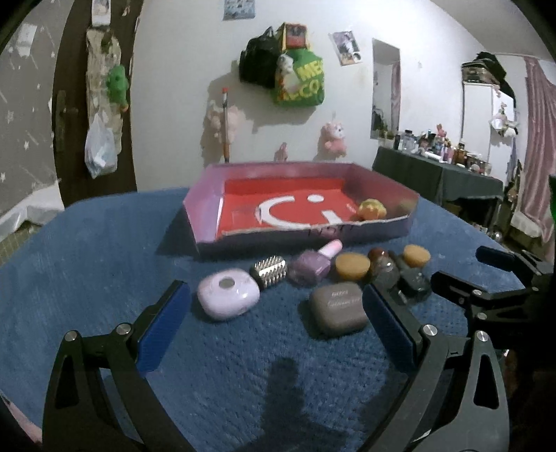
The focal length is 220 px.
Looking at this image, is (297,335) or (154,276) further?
(154,276)

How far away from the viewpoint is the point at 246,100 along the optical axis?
1.213 m

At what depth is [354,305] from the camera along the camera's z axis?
0.159 meters

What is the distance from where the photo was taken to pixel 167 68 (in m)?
0.994

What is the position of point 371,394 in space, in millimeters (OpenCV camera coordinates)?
(63, 113, 101)

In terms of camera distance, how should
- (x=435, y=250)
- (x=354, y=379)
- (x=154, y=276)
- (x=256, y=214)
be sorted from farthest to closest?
1. (x=256, y=214)
2. (x=435, y=250)
3. (x=154, y=276)
4. (x=354, y=379)

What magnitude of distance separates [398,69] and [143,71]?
6.386ft

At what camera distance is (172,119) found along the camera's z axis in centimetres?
117.2

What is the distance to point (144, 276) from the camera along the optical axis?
201 millimetres

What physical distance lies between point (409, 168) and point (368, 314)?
4.697 feet

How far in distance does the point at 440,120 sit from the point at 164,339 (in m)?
2.417

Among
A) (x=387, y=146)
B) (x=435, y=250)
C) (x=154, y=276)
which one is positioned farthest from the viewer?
(x=387, y=146)

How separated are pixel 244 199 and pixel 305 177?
141mm

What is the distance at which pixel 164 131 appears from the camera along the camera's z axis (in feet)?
3.914

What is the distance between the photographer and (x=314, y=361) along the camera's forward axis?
0.132 m

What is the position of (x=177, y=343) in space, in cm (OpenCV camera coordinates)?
(-7.7, 9.1, 13.7)

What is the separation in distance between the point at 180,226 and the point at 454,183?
1428mm

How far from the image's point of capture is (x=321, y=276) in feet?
0.676

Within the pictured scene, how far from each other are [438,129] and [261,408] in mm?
2351

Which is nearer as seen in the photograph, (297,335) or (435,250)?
(297,335)

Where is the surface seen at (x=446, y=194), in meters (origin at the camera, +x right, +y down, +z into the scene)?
(1.006, -0.181, 0.993)

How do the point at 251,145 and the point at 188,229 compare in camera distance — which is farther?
the point at 251,145

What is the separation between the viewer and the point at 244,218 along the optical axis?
339 millimetres
